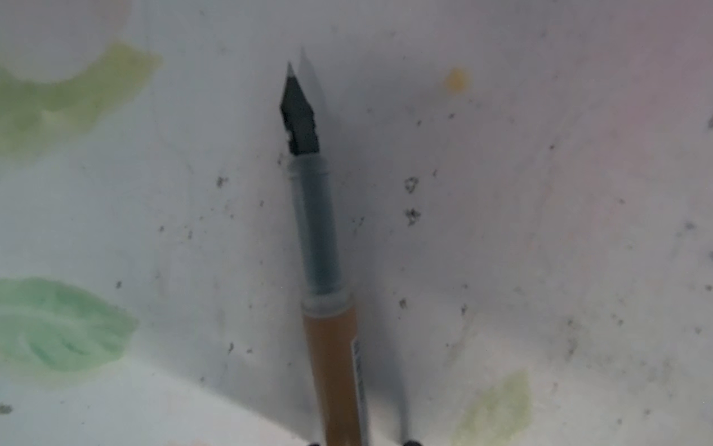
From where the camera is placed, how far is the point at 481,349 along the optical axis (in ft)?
0.298

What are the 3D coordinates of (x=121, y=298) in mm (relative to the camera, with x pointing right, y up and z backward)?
(-58, -18, -94)

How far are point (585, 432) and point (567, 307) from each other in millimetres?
34

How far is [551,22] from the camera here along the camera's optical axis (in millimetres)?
73

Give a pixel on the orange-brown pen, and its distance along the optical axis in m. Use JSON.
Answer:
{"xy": [332, 369], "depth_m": 0.084}

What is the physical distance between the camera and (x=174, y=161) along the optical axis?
84 mm

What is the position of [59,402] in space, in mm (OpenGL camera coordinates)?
(-82, -46, -103)

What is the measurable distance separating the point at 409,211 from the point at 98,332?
8.4 cm

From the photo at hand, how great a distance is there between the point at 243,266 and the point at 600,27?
0.087 m

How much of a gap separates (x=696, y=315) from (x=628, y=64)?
0.056m

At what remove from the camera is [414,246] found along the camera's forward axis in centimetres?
8.6

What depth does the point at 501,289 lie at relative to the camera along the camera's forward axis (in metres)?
0.087

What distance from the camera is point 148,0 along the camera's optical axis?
7.7 centimetres

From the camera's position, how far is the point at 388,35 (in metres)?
0.076

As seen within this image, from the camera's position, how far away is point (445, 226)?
0.084 metres
